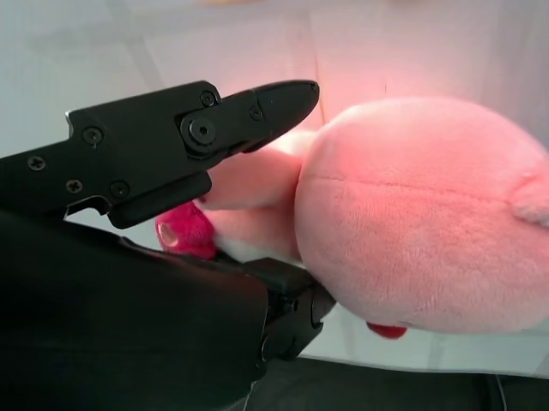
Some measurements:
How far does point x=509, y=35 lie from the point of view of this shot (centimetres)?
Depth: 13.6 cm.
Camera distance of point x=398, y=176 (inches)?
It's about 4.0 in away.
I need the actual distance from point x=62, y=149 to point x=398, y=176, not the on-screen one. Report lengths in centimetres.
It comes to 8.7 cm.
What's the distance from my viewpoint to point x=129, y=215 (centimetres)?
7.6 cm, roughly.
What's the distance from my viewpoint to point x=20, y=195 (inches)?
Somewhere near 2.4 in.
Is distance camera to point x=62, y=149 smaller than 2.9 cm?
no
